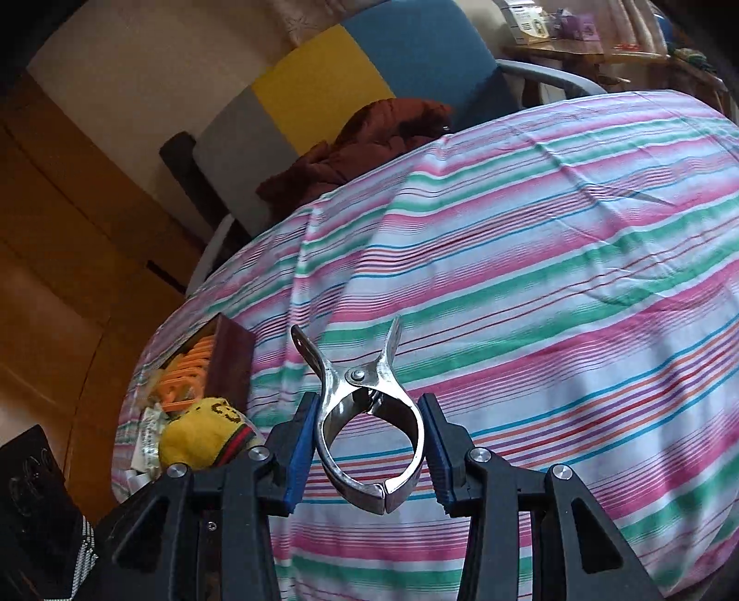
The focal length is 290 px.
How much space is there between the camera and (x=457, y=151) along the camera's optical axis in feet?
1.03

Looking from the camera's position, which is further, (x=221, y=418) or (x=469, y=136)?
(x=469, y=136)

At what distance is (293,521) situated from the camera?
0.536ft

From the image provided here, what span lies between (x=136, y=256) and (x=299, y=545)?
1.38 metres

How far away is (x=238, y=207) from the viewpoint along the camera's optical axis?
3.141ft

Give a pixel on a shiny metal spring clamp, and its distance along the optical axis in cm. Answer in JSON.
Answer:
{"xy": [364, 407], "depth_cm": 11.0}

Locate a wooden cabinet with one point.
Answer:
(69, 230)

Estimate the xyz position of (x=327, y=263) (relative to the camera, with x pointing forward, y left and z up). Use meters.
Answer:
(0.312, 0.046, 0.068)

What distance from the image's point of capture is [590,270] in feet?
0.50

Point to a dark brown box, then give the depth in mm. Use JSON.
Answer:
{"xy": [230, 364], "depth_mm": 258}

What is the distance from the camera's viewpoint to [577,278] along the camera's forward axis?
0.16 metres

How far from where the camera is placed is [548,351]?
5.72 inches

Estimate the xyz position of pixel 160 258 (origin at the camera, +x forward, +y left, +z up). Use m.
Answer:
(1.091, 1.017, 0.321)

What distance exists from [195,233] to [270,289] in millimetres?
1352

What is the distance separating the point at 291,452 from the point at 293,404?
16.3 centimetres

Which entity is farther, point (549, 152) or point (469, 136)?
point (469, 136)

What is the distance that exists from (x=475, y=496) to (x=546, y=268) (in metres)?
0.17

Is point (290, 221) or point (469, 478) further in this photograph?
point (290, 221)

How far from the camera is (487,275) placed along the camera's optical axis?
0.20 m

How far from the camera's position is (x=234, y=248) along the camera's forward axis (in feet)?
3.59

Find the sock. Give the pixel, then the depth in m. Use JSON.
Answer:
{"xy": [202, 435], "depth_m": 0.120}
